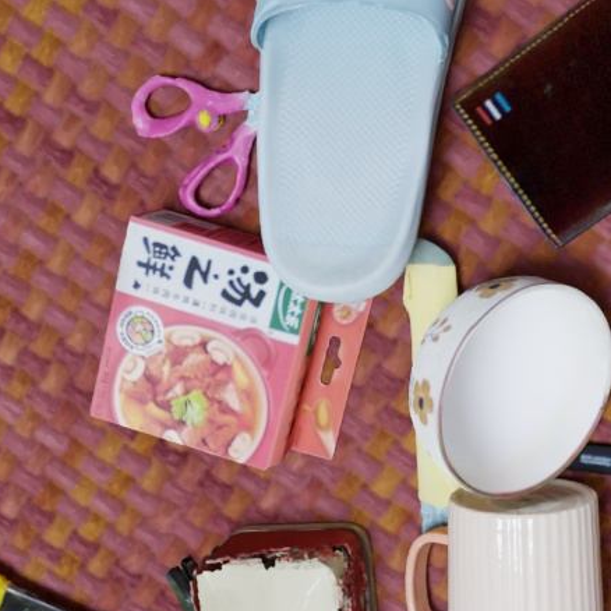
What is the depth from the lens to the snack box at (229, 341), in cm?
68.3
